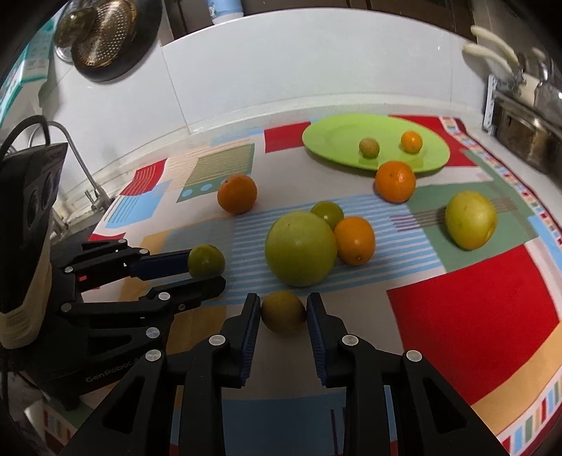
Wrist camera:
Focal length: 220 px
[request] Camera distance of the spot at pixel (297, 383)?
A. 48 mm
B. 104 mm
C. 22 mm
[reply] B.
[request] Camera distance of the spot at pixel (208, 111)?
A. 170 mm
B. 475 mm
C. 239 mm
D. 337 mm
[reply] D.
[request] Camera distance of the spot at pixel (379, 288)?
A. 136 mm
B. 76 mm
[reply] A.
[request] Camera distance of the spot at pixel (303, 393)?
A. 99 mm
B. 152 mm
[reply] A.
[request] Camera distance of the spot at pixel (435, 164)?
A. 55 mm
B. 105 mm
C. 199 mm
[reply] C.
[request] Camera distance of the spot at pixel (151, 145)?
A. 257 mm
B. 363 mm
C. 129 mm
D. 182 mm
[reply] B.
